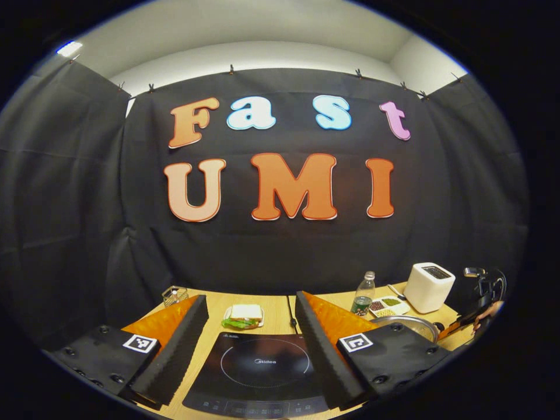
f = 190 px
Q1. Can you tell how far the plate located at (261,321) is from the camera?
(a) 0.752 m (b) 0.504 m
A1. b

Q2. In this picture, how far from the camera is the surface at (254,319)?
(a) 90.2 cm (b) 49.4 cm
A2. b

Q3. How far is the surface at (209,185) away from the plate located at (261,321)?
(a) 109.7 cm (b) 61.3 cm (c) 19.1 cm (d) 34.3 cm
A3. b

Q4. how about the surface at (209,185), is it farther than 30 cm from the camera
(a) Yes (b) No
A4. a

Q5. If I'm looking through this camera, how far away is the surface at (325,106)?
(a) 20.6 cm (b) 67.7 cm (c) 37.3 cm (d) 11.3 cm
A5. b

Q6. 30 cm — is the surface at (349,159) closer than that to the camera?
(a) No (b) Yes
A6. a

